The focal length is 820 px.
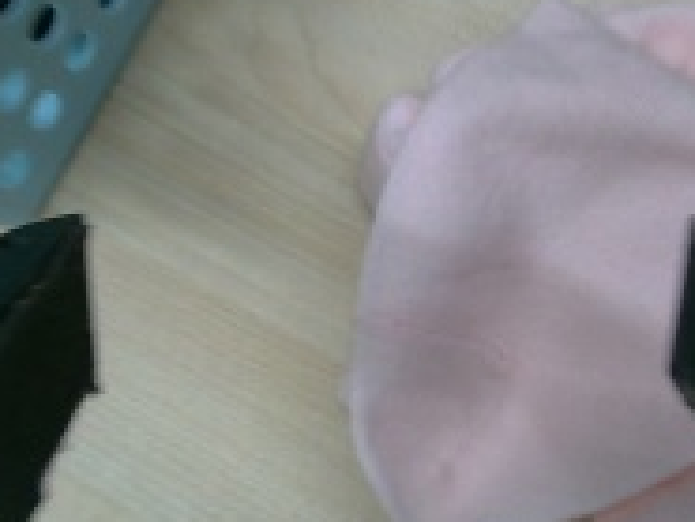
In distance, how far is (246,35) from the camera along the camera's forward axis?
0.627 feet

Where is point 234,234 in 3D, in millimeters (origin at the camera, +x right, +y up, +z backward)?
(-26, 6, -186)

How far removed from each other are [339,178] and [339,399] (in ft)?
0.16

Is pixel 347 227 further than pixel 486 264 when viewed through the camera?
Yes

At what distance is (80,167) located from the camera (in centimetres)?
19.4

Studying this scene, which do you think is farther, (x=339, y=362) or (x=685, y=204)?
(x=339, y=362)

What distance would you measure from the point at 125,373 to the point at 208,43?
8.0cm

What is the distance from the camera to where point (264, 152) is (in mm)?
187

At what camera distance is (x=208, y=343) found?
0.18 m

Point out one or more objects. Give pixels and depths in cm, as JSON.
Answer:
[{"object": "pale pink cloth", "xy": [625, 253], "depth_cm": 15.5}]

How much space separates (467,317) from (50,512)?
105mm

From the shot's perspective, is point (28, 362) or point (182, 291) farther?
point (182, 291)

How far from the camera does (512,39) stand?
16.4 cm

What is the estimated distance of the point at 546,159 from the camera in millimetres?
151

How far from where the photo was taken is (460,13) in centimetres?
18.4

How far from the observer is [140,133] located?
19.2cm

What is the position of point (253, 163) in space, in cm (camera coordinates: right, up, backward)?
(-2.2, 2.3, -18.7)

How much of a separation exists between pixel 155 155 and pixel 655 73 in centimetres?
11.0
